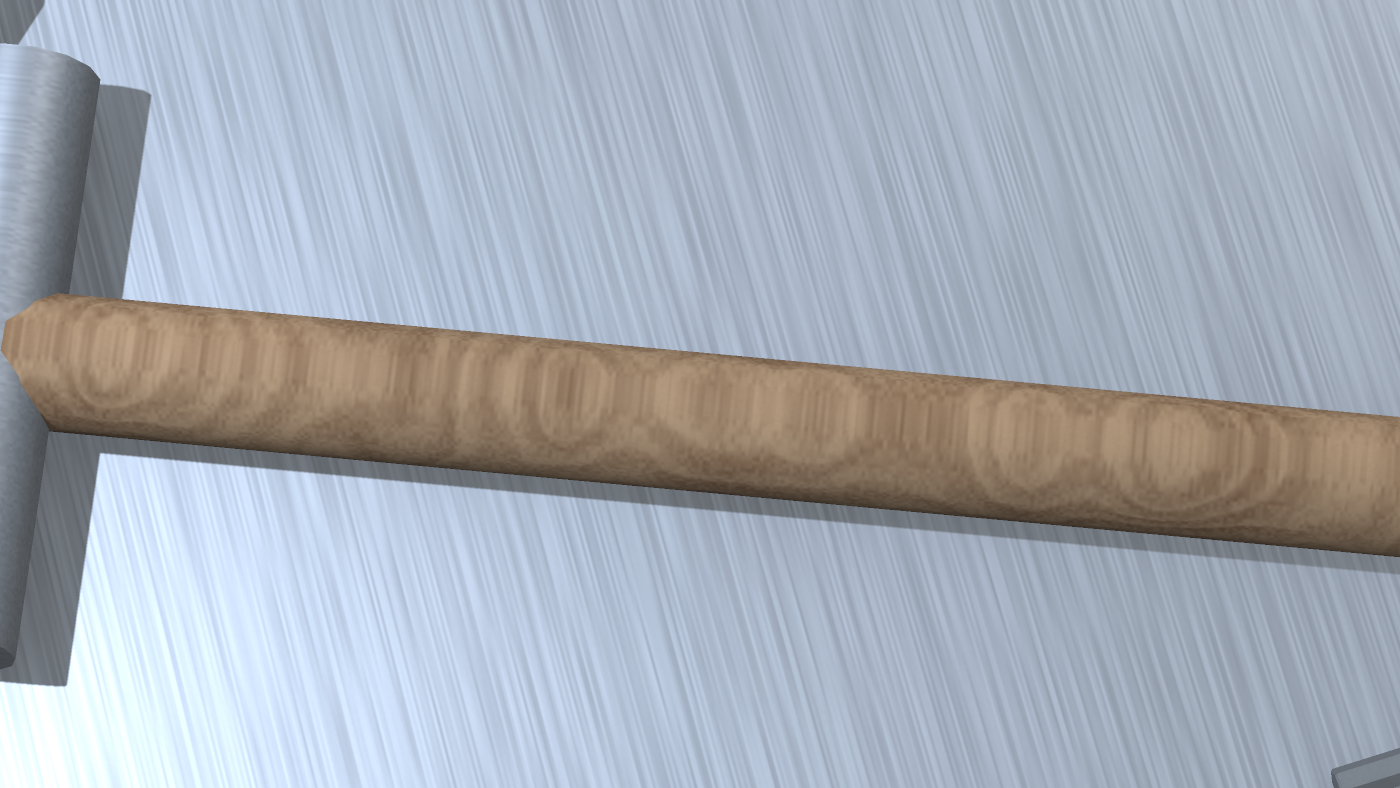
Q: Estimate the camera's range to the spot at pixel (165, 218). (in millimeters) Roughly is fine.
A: 948 mm
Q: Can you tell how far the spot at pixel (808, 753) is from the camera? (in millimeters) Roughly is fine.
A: 915 mm
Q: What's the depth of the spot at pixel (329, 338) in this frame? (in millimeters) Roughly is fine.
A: 915 mm
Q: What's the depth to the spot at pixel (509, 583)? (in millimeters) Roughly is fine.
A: 926 mm
